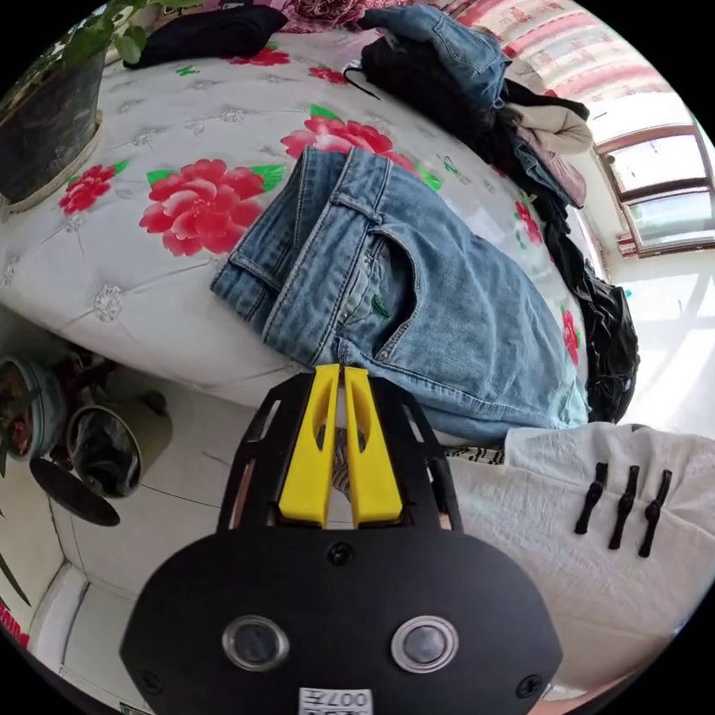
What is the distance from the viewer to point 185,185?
17.1cm

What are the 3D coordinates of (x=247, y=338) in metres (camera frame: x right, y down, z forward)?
(-0.095, -0.017, 0.194)

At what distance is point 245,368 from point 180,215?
0.549 ft

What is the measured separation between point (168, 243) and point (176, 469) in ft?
3.435

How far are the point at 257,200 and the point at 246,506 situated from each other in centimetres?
26.6

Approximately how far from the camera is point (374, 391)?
0.104m

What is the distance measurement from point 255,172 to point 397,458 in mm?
302

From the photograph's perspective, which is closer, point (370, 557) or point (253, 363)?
point (370, 557)

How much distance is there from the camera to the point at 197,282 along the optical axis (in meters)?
0.175

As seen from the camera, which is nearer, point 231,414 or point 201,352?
point 201,352

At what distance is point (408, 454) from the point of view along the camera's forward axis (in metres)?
0.076

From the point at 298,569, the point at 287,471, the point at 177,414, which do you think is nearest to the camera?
the point at 298,569

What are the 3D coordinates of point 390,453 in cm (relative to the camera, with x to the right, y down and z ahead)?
(1.1, 3.2, 7.7)

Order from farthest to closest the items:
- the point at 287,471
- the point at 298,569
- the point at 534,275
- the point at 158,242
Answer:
the point at 534,275 > the point at 158,242 > the point at 287,471 > the point at 298,569

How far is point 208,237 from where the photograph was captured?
0.181 meters

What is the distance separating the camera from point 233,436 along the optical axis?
91.0 centimetres

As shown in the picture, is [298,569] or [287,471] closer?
[298,569]

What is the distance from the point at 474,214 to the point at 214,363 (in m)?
0.480

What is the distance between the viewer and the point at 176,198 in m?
0.167

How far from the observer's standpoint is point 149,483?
2.311 ft

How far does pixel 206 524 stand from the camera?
0.796 meters

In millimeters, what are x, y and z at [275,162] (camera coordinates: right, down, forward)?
(-92, -230, 216)
